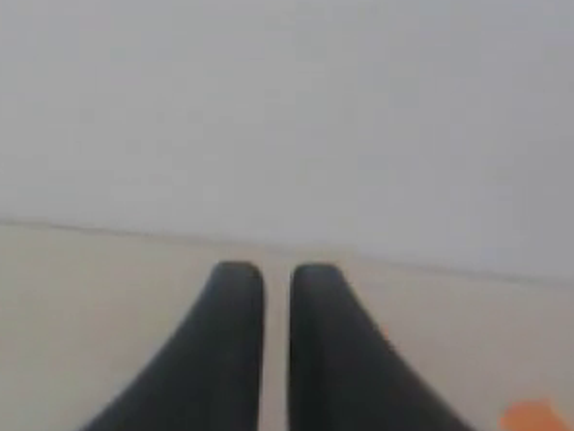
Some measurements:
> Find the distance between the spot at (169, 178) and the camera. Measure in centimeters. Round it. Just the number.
58
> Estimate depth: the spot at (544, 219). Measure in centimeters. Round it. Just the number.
57
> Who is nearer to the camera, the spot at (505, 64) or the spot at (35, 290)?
spot at (505, 64)
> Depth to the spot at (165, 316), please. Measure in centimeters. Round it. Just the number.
57
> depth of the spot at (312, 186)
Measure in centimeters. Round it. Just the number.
57
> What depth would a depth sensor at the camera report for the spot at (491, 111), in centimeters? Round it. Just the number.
52
